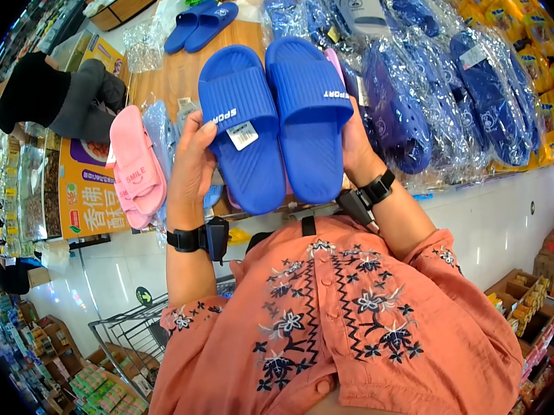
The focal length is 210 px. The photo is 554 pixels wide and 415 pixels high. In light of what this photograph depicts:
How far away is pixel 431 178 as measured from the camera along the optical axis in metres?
0.413

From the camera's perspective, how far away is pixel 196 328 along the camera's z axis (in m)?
0.251

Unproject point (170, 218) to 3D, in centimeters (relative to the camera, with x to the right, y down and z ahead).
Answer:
(-16.3, 1.7, 29.6)

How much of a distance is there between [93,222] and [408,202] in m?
1.508

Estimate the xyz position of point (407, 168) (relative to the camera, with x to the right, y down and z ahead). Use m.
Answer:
(0.242, -0.072, 0.337)

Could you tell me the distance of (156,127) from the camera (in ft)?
1.409

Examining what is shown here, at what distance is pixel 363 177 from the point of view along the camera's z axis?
0.325m

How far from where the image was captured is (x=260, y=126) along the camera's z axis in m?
0.308

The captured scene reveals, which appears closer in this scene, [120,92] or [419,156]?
[419,156]

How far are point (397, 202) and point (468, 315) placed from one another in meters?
0.221

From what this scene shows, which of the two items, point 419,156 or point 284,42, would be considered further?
point 419,156

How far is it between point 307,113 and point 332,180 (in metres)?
0.112

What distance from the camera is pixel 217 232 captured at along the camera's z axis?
0.314m

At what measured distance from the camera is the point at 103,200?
1.069m

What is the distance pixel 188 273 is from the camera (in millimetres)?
312

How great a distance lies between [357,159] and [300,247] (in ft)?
0.557

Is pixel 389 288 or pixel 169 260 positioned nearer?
pixel 389 288

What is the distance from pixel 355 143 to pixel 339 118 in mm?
48

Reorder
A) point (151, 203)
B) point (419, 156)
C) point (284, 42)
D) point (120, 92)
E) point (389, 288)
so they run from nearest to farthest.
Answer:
point (389, 288) → point (284, 42) → point (419, 156) → point (151, 203) → point (120, 92)

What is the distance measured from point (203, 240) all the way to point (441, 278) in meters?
0.347

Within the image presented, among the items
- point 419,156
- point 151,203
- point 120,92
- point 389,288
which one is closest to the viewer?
point 389,288

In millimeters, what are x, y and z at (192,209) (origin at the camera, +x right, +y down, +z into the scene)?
(-129, 3, 307)

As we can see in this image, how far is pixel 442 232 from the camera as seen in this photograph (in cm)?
27.6
